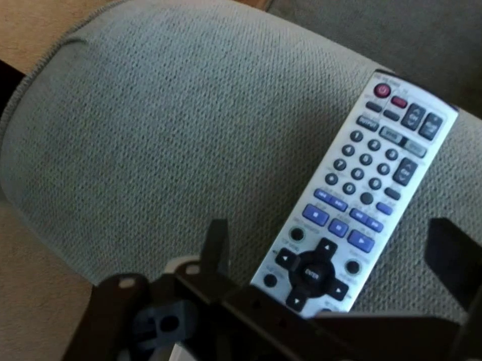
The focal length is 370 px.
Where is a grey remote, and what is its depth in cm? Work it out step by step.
Position in the image: (355, 198)
Opposite edges: (313, 174), (398, 223)
Apparent size = √((398 − 313)² + (223 − 174)²) = 98 px
Physical size ≈ 5.2 cm
Distance from the camera = focal length × physical size ÷ apparent size = 370 × 5.2 ÷ 98 = 19.6 cm
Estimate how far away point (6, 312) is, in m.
0.976
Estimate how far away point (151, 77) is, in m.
0.241
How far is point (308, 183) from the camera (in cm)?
21.1
